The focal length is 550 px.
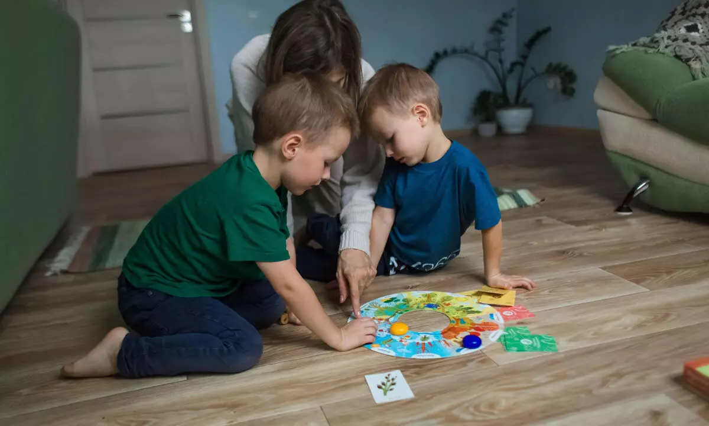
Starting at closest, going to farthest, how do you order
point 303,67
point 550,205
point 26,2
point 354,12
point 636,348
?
point 636,348
point 303,67
point 26,2
point 550,205
point 354,12

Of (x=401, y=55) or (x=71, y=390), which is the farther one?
(x=401, y=55)

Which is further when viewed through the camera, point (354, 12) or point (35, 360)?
point (354, 12)

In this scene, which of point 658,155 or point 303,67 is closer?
point 303,67

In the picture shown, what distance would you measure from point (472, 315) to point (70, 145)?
150 centimetres

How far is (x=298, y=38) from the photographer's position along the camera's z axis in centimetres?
109

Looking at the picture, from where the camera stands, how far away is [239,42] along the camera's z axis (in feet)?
11.7

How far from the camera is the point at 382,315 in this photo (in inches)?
43.2

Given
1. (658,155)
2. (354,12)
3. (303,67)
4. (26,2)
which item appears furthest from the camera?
(354,12)

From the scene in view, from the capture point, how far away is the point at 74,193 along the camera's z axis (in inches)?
79.6

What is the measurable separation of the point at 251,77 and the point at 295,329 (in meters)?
0.63

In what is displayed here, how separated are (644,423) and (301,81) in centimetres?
72

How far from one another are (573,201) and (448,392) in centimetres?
136

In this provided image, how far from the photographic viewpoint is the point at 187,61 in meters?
3.58

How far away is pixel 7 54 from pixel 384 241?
2.95 feet

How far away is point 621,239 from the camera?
1.49 m

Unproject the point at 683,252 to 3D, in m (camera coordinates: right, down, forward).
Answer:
(0.81, 0.10, 1.35)

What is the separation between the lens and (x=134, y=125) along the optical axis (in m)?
3.60

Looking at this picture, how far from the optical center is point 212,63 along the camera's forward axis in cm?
354

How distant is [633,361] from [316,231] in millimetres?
791

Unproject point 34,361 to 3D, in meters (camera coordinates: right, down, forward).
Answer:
(-0.60, 0.28, 1.03)

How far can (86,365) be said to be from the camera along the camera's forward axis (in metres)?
0.92

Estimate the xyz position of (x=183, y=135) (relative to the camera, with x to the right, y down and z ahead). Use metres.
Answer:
(-1.15, -0.52, 3.70)
